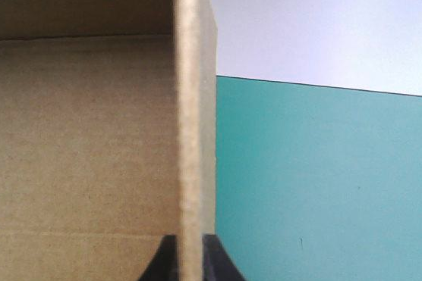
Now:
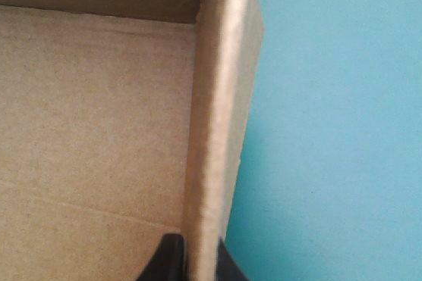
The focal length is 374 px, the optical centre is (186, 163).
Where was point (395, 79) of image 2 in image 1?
[264, 204]
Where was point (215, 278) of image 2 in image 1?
on the gripper
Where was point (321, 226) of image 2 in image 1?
out of view
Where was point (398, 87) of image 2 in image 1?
[265, 208]
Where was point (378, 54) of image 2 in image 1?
[257, 190]
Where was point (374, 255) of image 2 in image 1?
out of view
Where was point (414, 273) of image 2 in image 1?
out of view
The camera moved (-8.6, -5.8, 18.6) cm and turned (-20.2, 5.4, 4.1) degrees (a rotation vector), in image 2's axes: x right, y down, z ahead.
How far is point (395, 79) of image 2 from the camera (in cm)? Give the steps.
Match in image 1: (264, 204)
Lens distortion: small
Corrected for the turn = (264, 204) rotated by (20.2, -5.4, -4.1) degrees = (227, 66)
Shift in x = 227 - 395 = -168 px
Pixels from centre = 227 - 186 = 41 px
Depth = (focal length * move right - pixels from centre * move ahead) / shift = (374 * (-8.6) - 41 * 18.6) / (-168) = (-3216.4 - 762.6) / (-168) = -3979 / (-168) = 23.7 cm
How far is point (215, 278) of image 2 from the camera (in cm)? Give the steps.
Match in image 1: it moves with the camera, so can't triangulate
Estimated depth ~ 9.1 cm
